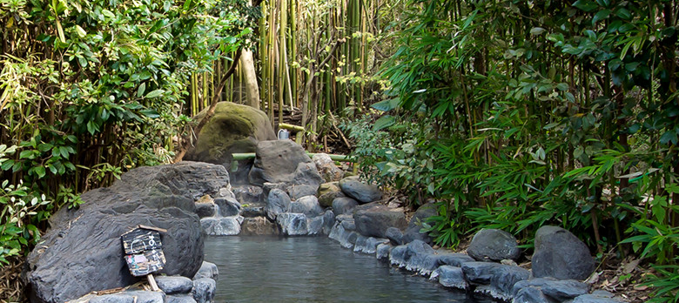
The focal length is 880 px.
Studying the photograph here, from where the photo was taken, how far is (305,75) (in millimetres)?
13432

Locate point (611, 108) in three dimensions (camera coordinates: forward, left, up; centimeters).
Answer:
(518, -146, 24)

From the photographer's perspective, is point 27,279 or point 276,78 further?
point 276,78

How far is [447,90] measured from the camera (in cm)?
687

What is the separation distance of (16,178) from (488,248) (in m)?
3.26

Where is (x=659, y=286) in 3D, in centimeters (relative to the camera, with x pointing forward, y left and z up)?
(471, -155, -67)

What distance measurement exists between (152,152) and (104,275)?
1407 mm

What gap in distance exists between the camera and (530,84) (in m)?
5.51

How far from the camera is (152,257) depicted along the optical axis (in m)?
4.99

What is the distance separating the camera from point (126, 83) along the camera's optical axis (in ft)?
15.6

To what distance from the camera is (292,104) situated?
13.4 metres

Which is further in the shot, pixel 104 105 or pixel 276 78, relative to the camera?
pixel 276 78

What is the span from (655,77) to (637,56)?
0.15m

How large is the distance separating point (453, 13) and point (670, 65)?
92.0 inches

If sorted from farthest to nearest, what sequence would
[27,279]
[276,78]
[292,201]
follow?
[276,78]
[292,201]
[27,279]

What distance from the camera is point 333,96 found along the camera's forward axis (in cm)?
1323

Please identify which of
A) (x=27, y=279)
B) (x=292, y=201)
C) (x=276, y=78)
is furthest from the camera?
(x=276, y=78)

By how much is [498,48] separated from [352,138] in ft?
17.4

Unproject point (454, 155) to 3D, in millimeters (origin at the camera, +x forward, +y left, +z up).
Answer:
(6839, -829, -27)

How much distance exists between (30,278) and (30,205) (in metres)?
0.41

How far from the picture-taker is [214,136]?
11.2m

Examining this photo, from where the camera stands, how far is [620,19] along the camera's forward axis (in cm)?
472
